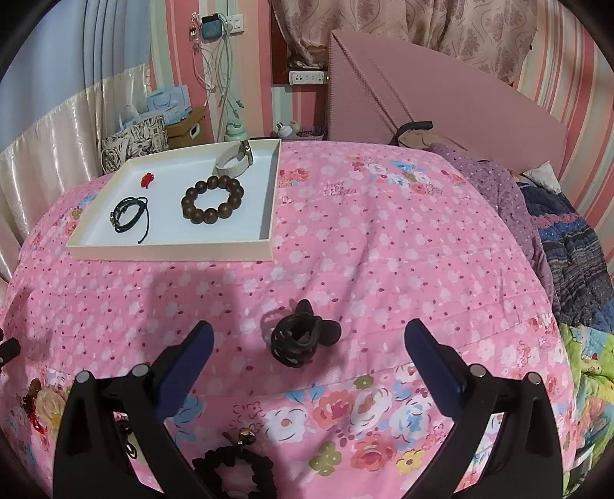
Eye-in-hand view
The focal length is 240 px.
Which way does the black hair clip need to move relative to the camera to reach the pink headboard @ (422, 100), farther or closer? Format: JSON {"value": "farther"}
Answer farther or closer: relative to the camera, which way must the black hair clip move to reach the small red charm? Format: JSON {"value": "farther"}
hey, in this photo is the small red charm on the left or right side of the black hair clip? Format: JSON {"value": "left"}
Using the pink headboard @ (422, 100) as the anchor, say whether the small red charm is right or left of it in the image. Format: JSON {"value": "left"}
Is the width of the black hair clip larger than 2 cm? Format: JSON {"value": true}
